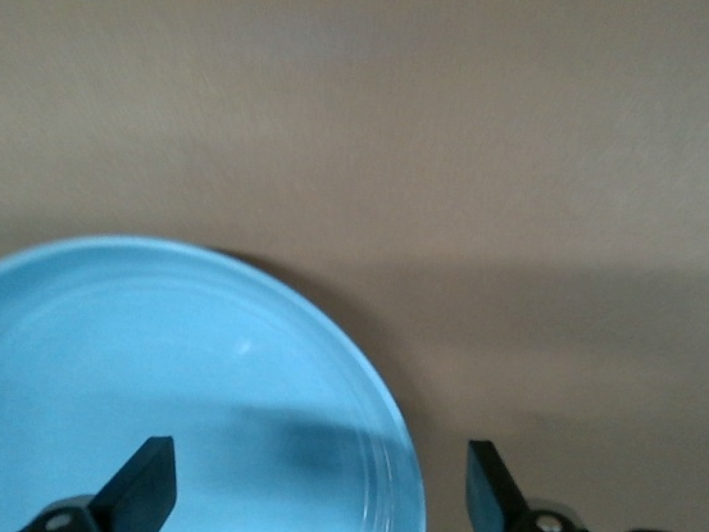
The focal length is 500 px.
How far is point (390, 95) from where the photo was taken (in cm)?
17.7

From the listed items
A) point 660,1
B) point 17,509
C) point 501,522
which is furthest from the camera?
point 17,509

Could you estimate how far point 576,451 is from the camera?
190mm

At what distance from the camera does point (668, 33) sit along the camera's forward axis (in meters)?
0.171

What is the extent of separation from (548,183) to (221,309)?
127 mm

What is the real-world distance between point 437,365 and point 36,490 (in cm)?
16.5

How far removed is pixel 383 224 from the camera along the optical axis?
0.183m

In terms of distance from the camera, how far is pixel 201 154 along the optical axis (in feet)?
0.601

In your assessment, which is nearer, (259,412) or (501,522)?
(501,522)

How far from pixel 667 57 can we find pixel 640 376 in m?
0.116

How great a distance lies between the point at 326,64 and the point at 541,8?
7.8cm

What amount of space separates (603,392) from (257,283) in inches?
5.36

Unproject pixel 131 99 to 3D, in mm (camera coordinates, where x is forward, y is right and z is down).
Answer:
(182, -82, -61)

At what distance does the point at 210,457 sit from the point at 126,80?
14.5 centimetres

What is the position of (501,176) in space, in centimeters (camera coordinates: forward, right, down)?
(17.9, 5.3, -3.2)

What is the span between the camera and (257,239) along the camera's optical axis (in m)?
0.186

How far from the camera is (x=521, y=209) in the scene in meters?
0.180

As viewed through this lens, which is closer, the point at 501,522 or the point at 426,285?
the point at 501,522

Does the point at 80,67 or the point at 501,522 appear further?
the point at 80,67

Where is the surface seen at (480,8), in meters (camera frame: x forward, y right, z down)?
(0.173, 0.044, -0.090)

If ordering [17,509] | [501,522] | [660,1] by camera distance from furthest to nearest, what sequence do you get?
[17,509] > [660,1] > [501,522]

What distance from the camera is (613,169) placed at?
0.177 metres

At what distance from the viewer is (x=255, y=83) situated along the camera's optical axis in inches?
7.05
